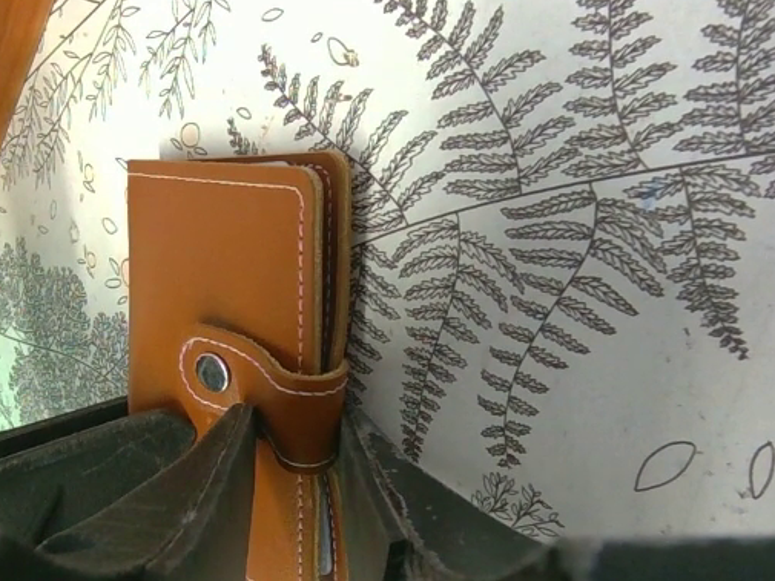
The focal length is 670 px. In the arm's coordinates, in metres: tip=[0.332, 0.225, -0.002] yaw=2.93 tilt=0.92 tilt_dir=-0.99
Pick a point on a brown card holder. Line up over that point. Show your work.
Brown card holder: at (240, 221)
Where the gripper would land: (298, 421)
Offset right in the image ≈ -0.012 m
Offset up in the image ≈ 0.045 m
Image right, in the arm's axes = (cos(yaw), sin(yaw)) = (cos(2.93), sin(2.93)) = (-0.978, 0.210)
Image up, in the arm's axes = (-sin(yaw), cos(yaw)) = (-0.210, -0.978)
Move = offset right * image right + offset up * image up = -0.012 * (-0.978, 0.210) + 0.045 * (-0.210, -0.978) = (0.002, -0.047) m
New position = tip + move = (0.332, 0.225) + (0.002, -0.047) = (0.334, 0.178) m
Distance to move = sqrt(0.002^2 + (-0.047)^2) = 0.047 m
Lined up before the move (within 0.02 m)? 0.047 >= 0.02, so no
